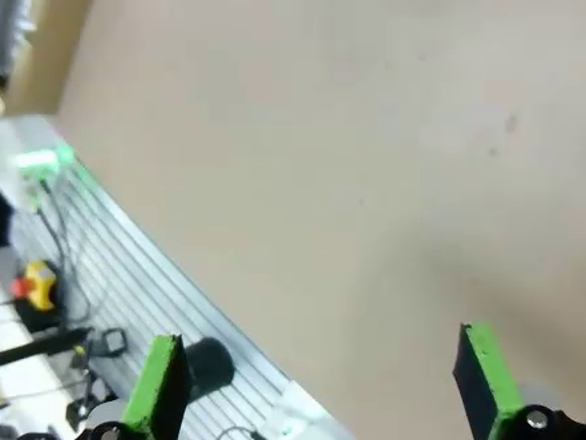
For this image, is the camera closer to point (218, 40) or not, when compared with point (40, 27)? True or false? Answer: true
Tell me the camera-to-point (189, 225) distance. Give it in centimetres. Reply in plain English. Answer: 48 centimeters, roughly.
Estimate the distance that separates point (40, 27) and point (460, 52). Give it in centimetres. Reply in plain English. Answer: My estimate is 48 centimeters.
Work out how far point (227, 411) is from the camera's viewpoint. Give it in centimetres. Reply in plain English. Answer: The camera is 70 centimeters from point (227, 411).
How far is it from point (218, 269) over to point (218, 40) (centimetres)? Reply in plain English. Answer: About 22 centimeters, straight-line.
